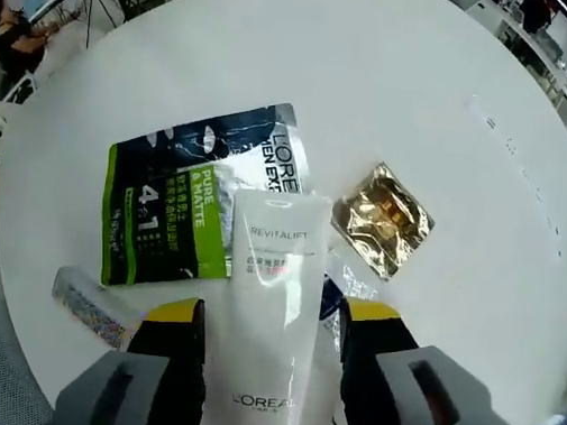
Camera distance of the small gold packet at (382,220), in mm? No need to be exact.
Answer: around 154 mm
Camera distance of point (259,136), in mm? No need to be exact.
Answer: around 165 mm
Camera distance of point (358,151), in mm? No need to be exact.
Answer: around 172 mm
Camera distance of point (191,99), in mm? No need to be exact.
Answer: around 181 mm
